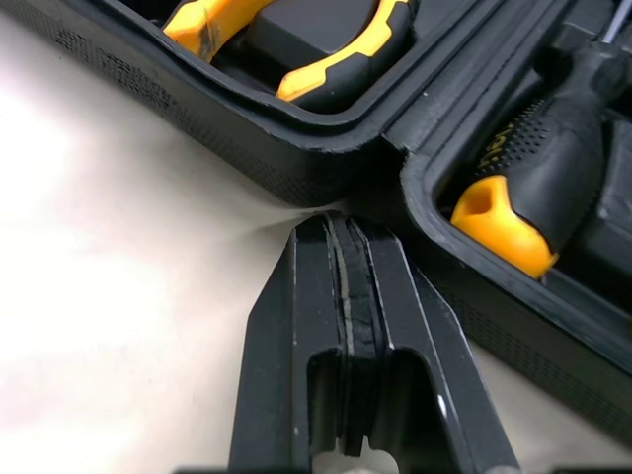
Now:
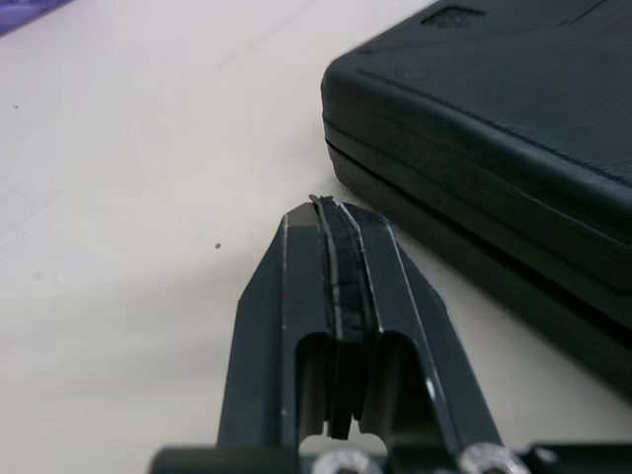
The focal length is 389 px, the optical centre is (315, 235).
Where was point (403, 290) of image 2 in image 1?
on the gripper
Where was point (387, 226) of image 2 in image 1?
on the gripper
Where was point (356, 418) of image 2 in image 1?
on the gripper
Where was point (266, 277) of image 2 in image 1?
on the gripper
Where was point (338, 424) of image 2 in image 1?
on the gripper
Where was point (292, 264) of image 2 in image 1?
on the gripper
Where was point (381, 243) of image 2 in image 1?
on the gripper
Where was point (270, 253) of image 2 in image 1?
on the gripper
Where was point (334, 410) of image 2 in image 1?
on the gripper
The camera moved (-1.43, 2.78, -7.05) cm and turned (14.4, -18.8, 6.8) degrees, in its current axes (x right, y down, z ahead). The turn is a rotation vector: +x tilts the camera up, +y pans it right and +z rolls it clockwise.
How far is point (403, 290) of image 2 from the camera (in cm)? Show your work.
Match in image 1: it moves with the camera, so can't triangulate
Depth ≈ 6.2 cm
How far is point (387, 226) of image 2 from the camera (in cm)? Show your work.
Match in image 1: it moves with the camera, so can't triangulate
Depth ≈ 7.3 cm
